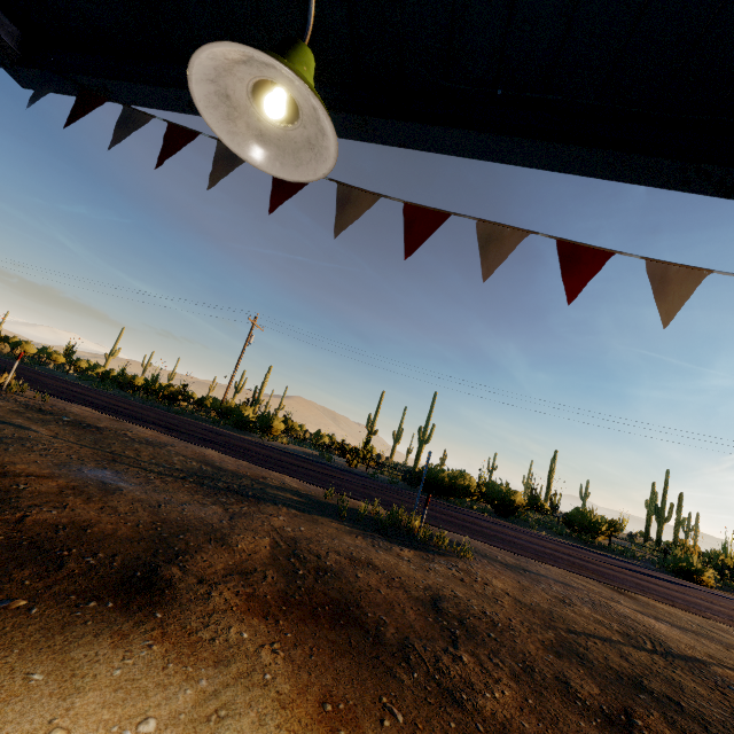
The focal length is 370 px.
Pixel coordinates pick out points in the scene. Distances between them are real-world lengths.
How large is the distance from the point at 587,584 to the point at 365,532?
5.51 m

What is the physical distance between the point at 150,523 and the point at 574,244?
5182 mm

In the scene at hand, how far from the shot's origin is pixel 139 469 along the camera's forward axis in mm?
6570

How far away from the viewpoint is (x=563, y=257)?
223 cm

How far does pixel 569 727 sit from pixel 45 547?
469 cm

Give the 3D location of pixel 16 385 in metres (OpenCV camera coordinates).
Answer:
(-10.13, 0.55, 10.61)

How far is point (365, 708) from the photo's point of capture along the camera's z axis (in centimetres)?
249

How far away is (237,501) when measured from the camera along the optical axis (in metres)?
6.41

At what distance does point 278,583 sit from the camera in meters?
3.88

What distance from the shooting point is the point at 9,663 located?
6.61ft

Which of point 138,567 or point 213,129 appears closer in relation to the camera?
point 213,129

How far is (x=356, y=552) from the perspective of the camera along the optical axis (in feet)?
18.4

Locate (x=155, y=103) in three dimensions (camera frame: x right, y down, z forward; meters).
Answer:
(-1.86, -2.31, 3.22)

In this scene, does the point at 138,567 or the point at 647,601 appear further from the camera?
the point at 647,601

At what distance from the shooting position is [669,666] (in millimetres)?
4832

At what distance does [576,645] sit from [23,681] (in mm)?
5502

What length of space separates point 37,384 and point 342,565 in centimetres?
1540

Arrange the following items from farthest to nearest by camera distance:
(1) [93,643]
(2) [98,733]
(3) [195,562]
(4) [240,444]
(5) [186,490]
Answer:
(4) [240,444] → (5) [186,490] → (3) [195,562] → (1) [93,643] → (2) [98,733]

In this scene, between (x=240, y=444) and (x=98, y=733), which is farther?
(x=240, y=444)

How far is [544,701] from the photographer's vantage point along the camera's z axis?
3270 millimetres

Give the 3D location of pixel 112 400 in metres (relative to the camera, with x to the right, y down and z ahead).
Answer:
(-11.90, 1.58, 17.19)

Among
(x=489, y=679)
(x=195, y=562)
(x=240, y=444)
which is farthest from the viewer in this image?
(x=240, y=444)

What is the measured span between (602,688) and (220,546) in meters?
4.36
